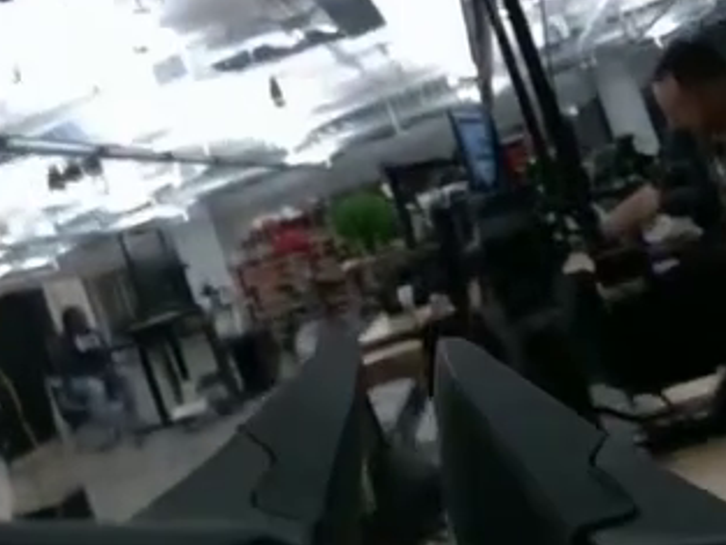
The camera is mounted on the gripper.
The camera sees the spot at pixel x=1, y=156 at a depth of 494 cm.
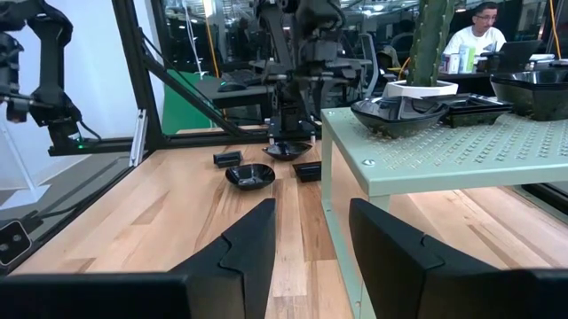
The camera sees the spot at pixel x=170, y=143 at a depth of 76 cm.
